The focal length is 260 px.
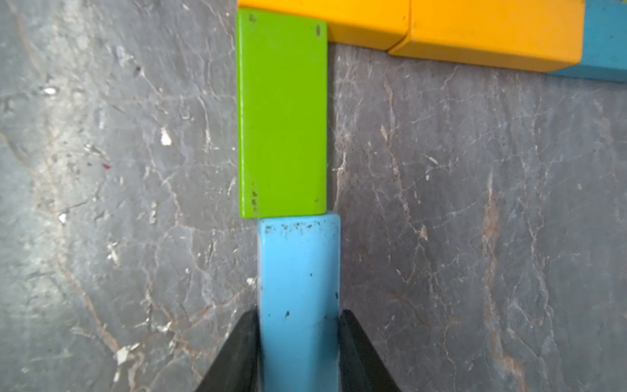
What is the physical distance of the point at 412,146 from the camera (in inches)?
4.54

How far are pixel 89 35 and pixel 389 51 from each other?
107 millimetres

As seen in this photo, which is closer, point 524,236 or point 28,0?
point 28,0

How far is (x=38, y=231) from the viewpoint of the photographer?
0.075 meters

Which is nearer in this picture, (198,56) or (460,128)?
(198,56)

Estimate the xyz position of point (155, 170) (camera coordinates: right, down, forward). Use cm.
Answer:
(-5.4, -0.8, 8.4)

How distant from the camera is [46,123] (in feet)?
0.239

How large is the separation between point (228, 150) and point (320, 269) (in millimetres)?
51

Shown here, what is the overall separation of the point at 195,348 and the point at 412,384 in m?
0.102

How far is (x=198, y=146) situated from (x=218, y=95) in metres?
0.018

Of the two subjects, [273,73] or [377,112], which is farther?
[377,112]

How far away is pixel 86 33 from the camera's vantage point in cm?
7.4

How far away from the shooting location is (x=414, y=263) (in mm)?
122

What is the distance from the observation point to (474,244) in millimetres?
132

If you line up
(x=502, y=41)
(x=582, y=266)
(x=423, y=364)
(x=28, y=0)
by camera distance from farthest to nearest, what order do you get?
(x=582, y=266), (x=423, y=364), (x=502, y=41), (x=28, y=0)

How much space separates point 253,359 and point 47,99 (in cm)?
10.1

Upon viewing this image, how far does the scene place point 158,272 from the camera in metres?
0.087

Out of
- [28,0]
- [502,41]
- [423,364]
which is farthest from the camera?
[423,364]

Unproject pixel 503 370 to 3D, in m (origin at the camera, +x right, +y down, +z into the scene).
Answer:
(0.101, 0.087, 0.147)

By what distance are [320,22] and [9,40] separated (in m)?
0.094

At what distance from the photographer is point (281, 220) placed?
83mm

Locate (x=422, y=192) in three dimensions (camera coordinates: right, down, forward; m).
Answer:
(0.049, -0.002, 0.119)

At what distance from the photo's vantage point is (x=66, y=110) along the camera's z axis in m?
0.074
